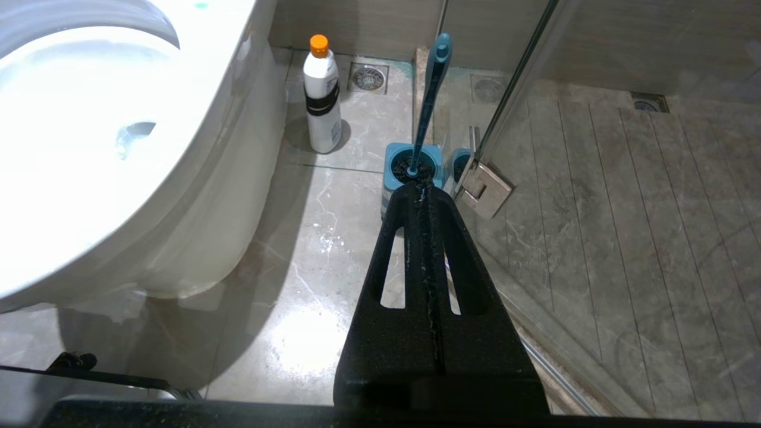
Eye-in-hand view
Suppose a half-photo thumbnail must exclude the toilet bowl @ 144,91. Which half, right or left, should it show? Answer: right
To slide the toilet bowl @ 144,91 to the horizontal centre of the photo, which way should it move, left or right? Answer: right
